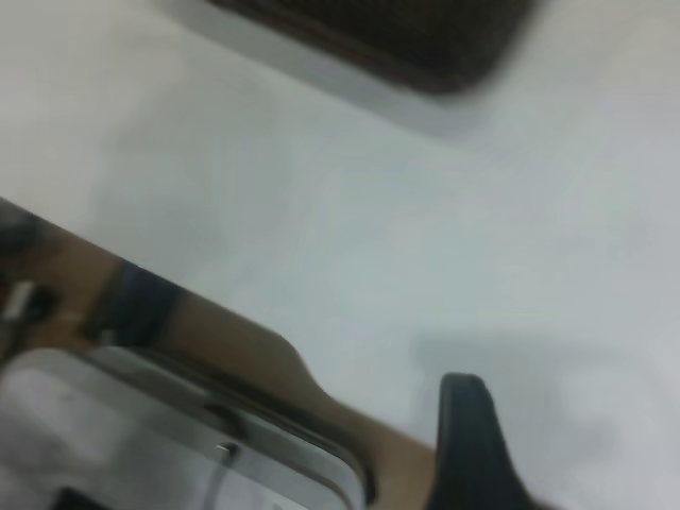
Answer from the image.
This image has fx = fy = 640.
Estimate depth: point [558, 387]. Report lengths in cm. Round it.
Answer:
Approx. 46 cm.
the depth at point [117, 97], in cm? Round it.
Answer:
Approx. 53 cm.
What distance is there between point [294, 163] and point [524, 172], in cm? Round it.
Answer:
Approx. 17 cm.
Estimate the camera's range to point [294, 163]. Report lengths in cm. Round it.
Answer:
Approx. 50 cm.
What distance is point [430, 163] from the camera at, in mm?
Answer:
Approx. 490 mm.
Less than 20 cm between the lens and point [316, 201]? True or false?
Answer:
False.
